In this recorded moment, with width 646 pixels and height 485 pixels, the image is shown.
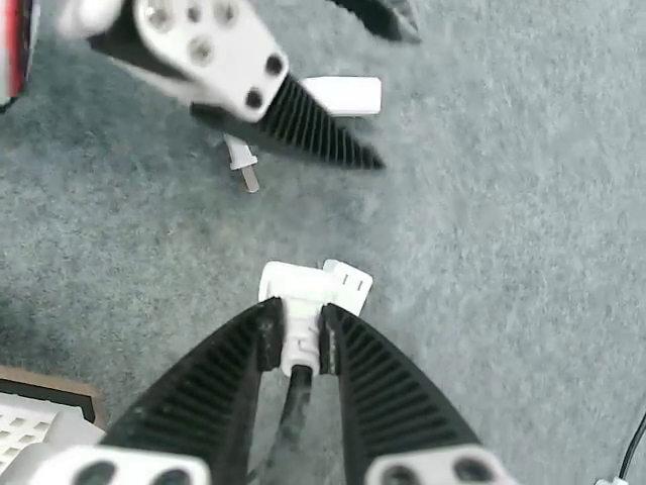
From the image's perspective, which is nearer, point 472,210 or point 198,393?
point 198,393

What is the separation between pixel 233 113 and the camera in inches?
5.04

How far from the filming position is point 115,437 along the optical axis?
7.6cm

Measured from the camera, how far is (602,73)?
37.6 cm

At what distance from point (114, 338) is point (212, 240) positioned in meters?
0.077

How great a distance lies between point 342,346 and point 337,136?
7.1 centimetres

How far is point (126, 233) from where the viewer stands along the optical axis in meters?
0.256

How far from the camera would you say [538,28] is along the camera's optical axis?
13.75 inches

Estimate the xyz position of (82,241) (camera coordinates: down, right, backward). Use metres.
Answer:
(0.000, -0.136, -0.249)

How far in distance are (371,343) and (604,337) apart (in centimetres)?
36.7

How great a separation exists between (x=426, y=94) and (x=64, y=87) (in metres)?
0.222

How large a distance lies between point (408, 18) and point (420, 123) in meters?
0.172

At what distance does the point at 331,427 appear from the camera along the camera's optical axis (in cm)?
31.0

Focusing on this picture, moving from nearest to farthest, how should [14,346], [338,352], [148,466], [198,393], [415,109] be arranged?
[148,466] < [198,393] < [338,352] < [14,346] < [415,109]

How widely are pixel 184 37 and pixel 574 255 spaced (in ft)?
1.192

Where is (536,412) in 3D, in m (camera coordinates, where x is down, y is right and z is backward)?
(0.139, 0.167, -0.375)

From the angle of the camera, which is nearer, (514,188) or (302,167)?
(302,167)

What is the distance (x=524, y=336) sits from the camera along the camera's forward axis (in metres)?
0.365

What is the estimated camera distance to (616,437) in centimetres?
41.3

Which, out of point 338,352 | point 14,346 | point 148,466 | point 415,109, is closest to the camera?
point 148,466

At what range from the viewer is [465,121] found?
0.331 meters

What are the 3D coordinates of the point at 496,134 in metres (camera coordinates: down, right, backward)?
(-0.081, 0.123, -0.342)

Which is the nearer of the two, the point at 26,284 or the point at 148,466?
the point at 148,466
